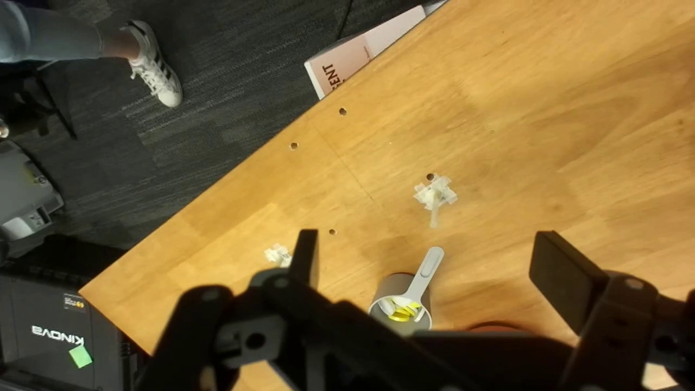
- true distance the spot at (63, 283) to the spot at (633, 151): 1813 mm
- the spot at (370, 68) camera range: 442 mm
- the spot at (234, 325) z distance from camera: 107 mm
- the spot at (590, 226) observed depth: 472 mm
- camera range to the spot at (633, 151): 423 mm
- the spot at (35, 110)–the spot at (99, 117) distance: 197 mm
